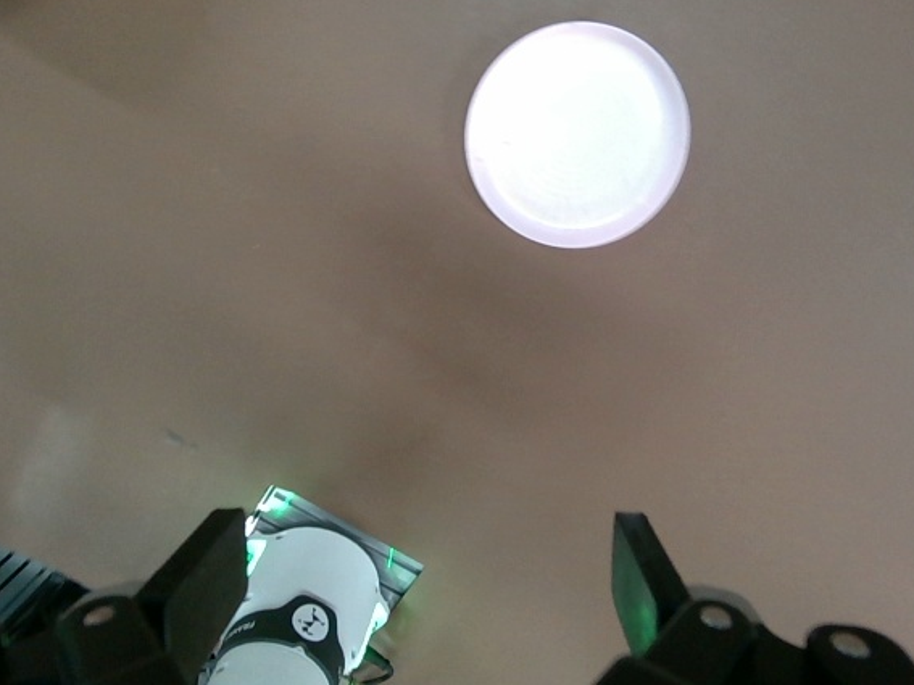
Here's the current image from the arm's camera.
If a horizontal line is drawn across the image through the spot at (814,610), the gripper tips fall above it.
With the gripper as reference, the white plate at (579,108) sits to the right.
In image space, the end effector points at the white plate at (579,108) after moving up.
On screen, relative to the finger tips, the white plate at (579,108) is higher.
